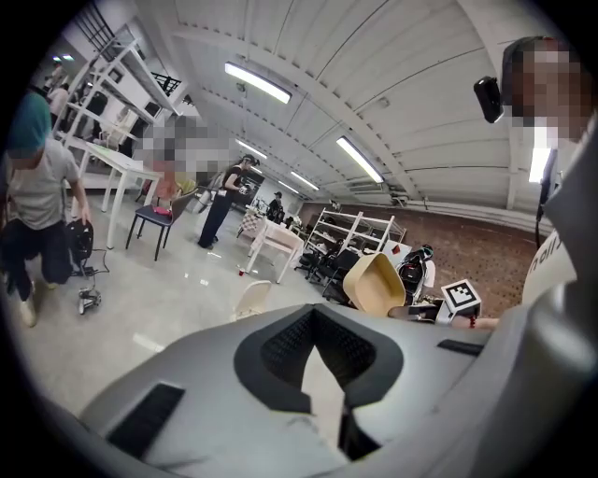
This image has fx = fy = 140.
Would the point at (420, 162) be farther from the viewpoint than the point at (304, 141)?
A: Yes
B: No
B
Range to the point at (206, 260)?
A: 91 centimeters
B: 158 centimeters
B
Let me know the depth of the point at (246, 227).
A: 143 centimeters
B: 656 centimeters
C: 306 centimeters
C
How far into the scene is the point at (269, 241), counting from the camera?
A: 129 centimeters
B: 88 centimeters
C: 188 centimeters
D: 60 centimeters
C
